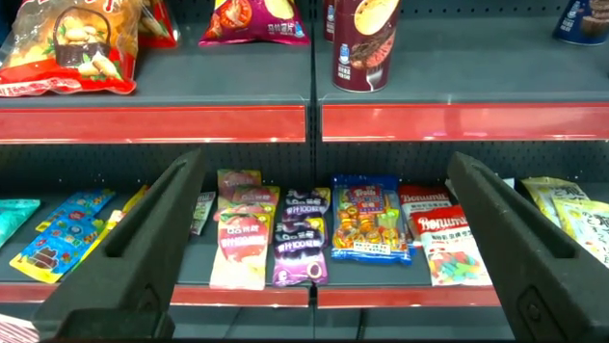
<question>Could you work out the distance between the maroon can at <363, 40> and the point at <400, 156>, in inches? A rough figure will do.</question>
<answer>19 in</answer>
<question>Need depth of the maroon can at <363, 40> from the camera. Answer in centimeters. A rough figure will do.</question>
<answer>32 cm</answer>
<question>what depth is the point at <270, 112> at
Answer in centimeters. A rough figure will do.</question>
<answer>34 cm</answer>
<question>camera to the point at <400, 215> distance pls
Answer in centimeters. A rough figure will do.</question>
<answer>70 cm</answer>
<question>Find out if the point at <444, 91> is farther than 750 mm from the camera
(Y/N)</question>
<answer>N</answer>
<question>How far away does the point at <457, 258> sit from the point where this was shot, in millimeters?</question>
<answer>623 mm</answer>
